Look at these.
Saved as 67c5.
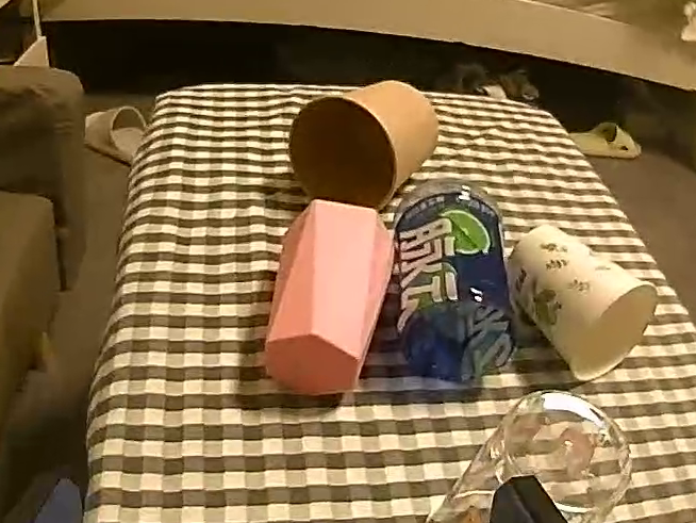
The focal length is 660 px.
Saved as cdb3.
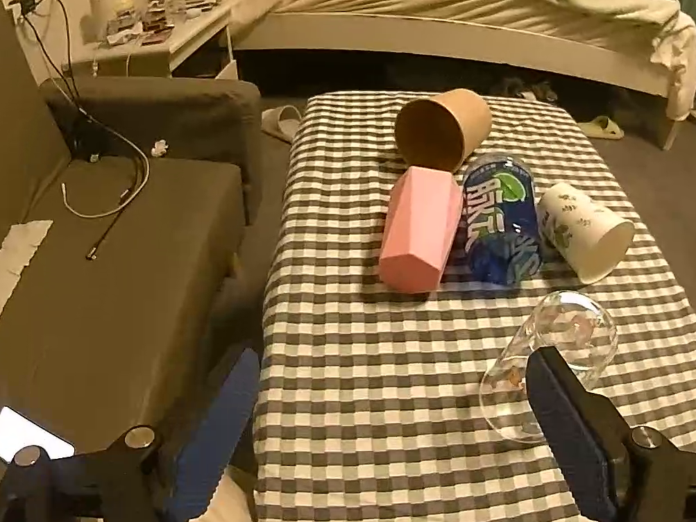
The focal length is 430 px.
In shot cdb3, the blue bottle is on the right.
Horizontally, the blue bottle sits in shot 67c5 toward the right.
